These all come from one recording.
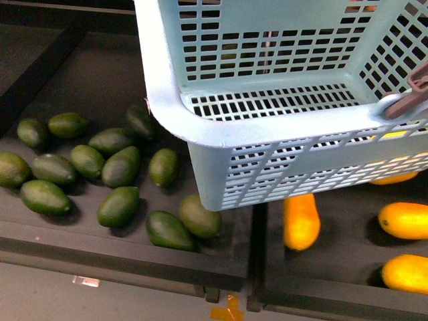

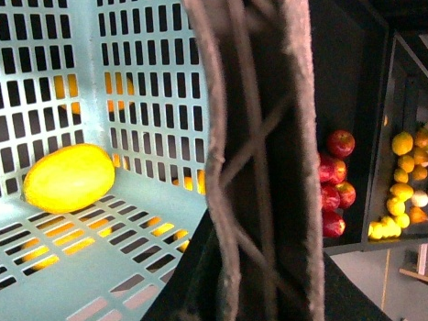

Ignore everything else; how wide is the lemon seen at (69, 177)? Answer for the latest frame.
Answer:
Close to 5.5 centimeters.
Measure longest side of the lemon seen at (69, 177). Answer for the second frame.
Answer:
Best guess, 7.8 centimeters.
